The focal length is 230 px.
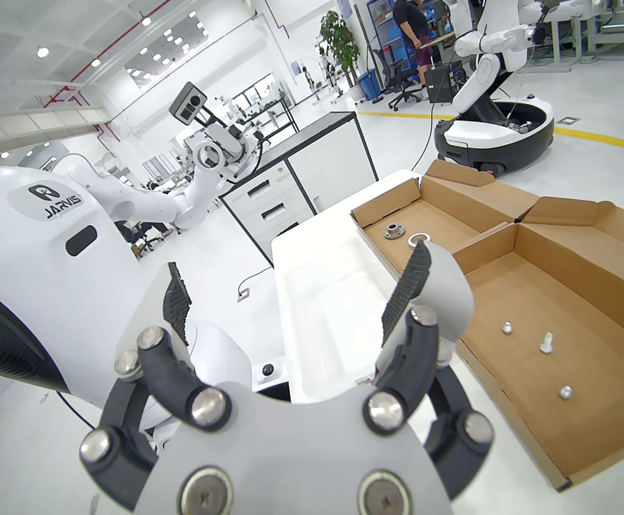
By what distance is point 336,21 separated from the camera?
4527 mm

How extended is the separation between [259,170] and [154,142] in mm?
6523

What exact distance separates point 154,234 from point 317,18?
6188 millimetres

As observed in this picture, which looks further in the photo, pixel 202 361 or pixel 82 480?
pixel 82 480

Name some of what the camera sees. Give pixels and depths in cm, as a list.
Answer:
- metal flange [392, 229]: 62.3 cm
- black-and-white cabinet [312, 161]: 108.6 cm

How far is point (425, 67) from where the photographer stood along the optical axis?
343.4cm

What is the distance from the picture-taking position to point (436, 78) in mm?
2972

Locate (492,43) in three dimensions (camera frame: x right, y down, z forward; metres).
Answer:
(0.946, -1.010, 1.010)

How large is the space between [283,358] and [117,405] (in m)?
0.938

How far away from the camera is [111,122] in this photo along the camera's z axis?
5705 millimetres

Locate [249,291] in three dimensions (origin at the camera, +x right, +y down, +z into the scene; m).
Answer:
(-0.476, 0.389, 2.198)

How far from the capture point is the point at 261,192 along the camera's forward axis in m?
1.121

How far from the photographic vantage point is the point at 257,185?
43.31 inches

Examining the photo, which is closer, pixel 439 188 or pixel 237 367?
pixel 237 367

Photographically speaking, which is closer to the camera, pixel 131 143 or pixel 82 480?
pixel 82 480

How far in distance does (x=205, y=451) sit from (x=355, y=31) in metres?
6.674

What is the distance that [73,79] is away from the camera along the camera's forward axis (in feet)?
16.643

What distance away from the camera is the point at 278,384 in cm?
83.9
